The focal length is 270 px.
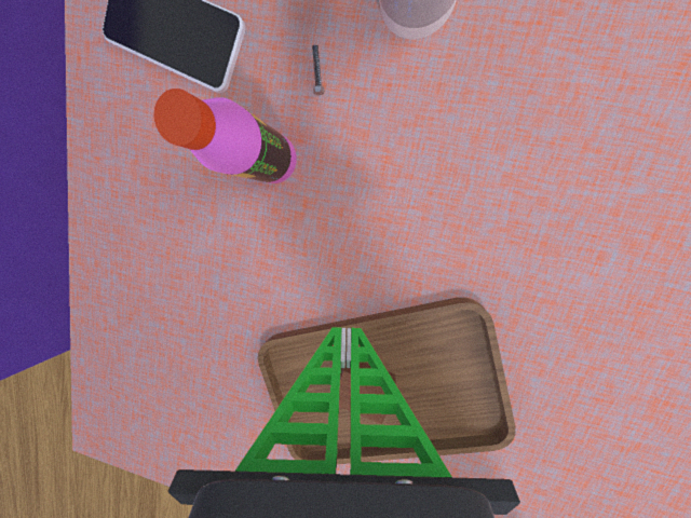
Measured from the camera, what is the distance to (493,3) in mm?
223

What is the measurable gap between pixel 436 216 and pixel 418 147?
6.7 centimetres

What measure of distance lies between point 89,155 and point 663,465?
699 millimetres

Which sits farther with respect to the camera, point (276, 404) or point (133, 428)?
point (133, 428)

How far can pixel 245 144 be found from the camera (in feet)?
0.60

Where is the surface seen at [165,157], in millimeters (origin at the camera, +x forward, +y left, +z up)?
(295, 198, 113)

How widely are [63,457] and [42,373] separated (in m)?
0.58

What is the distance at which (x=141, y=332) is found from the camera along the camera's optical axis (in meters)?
0.34

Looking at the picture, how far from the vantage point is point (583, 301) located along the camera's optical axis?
253mm

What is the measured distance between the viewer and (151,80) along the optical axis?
0.28 m

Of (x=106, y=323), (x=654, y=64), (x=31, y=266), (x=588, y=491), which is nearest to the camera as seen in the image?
(x=654, y=64)

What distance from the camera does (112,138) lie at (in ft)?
0.99

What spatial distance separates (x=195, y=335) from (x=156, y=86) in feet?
0.92

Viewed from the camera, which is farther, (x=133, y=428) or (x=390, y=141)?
(x=133, y=428)

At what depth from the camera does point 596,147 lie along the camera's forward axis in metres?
0.23

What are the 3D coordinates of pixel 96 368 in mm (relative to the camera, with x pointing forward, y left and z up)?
(369, 343, -151)

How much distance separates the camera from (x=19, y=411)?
5.560ft
